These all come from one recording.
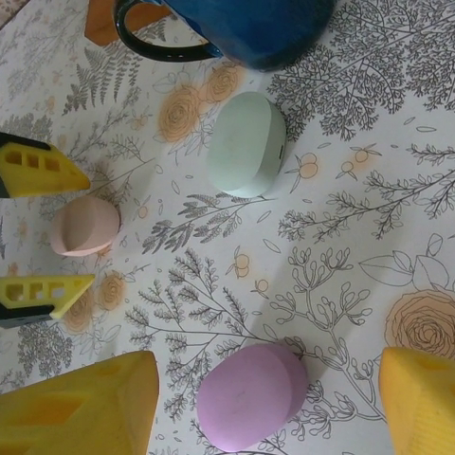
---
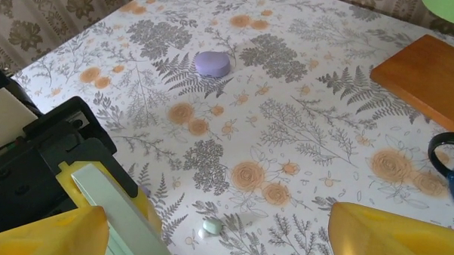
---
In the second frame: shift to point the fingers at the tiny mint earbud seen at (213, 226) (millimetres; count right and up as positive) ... -2, -191
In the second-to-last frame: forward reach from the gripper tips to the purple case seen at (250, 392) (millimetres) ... 55
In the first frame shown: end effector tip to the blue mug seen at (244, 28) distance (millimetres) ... 175
